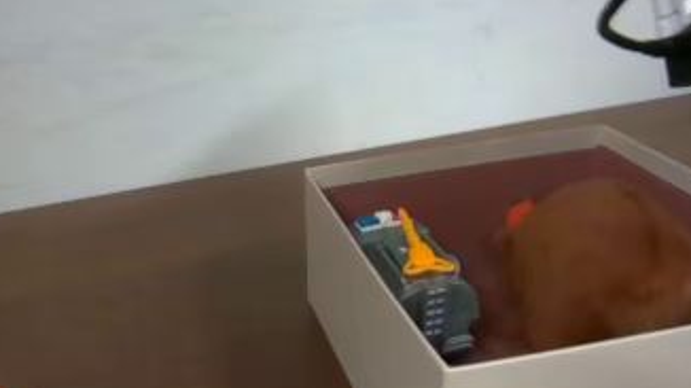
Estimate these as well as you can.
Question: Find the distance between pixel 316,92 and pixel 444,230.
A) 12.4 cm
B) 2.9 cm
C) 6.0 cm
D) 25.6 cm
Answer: D)

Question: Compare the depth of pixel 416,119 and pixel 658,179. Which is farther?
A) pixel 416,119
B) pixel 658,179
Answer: A)

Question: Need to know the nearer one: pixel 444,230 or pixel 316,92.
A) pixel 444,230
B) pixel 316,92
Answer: A)

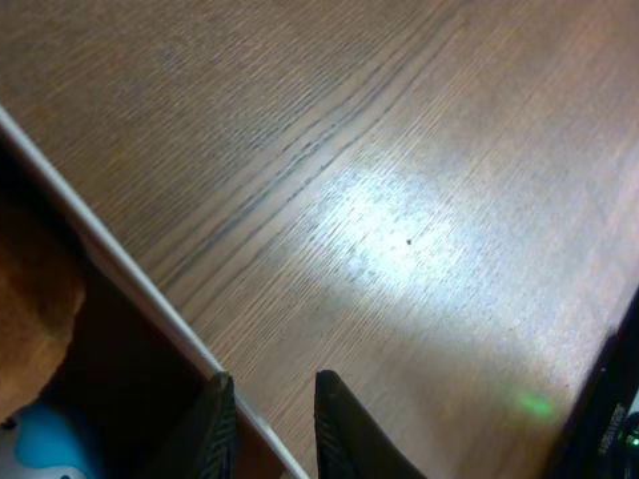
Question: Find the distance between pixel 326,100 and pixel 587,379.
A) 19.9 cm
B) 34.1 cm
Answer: B)

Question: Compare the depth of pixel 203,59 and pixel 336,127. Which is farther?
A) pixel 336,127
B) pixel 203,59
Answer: A)

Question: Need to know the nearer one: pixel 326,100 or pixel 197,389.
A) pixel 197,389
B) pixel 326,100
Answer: A)

